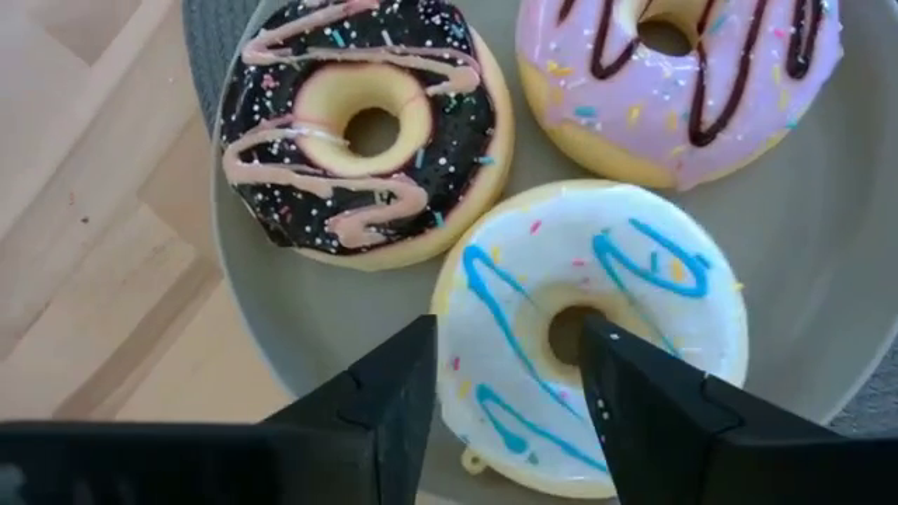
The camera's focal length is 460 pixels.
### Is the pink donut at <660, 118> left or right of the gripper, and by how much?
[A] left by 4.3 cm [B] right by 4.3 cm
B

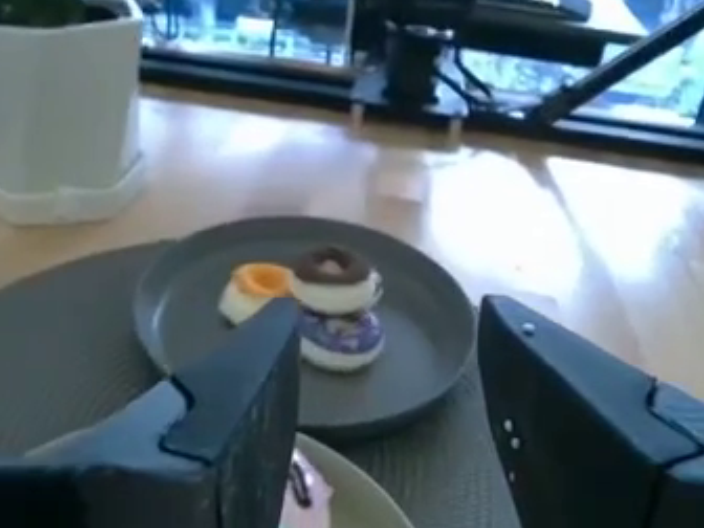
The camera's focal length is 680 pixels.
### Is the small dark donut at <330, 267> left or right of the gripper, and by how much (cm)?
Left by 1.3 cm

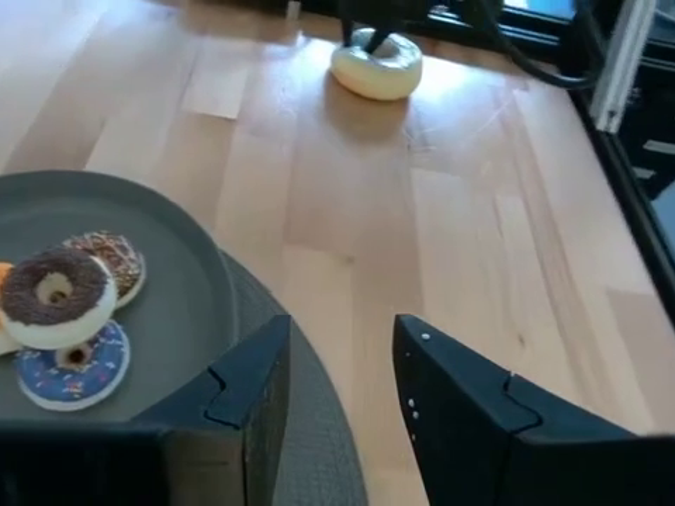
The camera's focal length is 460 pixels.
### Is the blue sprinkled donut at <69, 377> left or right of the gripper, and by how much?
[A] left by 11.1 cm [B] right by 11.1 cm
A

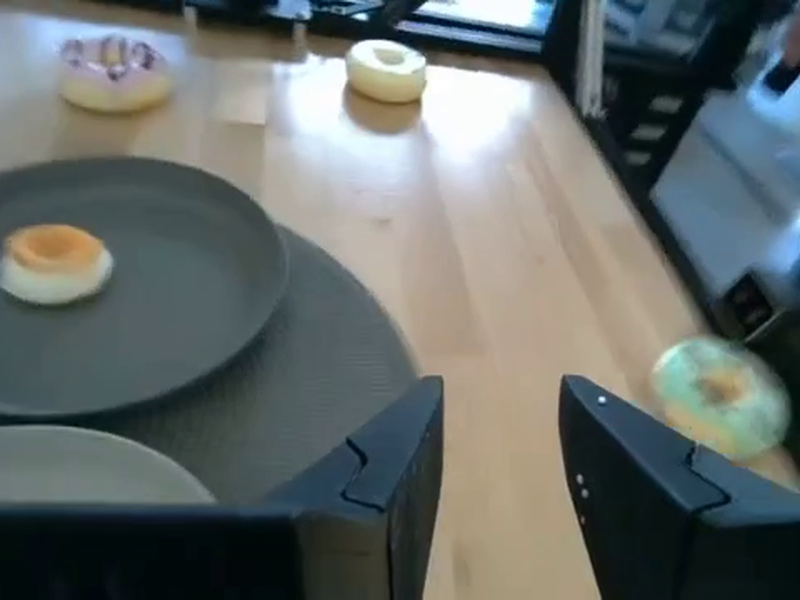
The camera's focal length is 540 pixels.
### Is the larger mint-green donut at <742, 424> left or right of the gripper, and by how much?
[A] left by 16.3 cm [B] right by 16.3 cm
B

